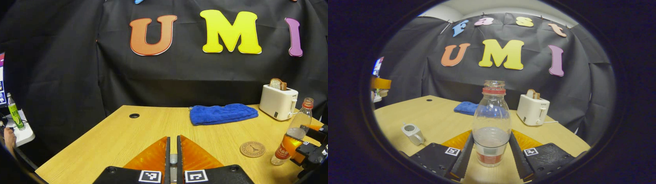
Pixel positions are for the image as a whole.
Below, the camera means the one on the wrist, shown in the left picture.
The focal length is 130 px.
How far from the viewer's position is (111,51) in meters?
0.727

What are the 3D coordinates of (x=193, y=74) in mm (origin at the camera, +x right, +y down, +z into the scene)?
(154, -104, 626)

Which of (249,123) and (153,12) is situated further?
(153,12)

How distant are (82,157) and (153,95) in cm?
53.2

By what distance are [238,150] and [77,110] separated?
864 mm

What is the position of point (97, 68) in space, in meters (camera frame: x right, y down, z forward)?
(-0.461, -0.180, 0.763)

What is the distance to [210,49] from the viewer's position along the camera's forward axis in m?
0.585

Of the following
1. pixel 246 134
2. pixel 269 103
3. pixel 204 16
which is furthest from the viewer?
pixel 204 16

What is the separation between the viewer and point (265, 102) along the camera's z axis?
1.593 feet

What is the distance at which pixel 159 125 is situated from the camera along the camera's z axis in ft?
1.655

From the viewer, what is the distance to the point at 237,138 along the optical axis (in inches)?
13.84

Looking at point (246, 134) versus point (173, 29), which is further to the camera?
point (173, 29)

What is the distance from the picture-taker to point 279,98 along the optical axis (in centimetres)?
37.8

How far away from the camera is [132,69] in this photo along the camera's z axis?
70.9 cm

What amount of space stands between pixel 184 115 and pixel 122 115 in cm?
31.3

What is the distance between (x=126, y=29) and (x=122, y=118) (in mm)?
623

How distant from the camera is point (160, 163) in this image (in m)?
0.081

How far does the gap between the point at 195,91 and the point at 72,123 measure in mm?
797

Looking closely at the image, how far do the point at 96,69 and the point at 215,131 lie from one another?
0.811 m

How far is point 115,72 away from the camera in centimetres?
75.9

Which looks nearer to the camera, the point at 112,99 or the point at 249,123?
the point at 249,123

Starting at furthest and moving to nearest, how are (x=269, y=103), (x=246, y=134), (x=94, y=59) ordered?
(x=94, y=59) > (x=269, y=103) > (x=246, y=134)

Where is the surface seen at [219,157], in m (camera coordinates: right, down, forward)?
(0.148, 0.212, 0.279)
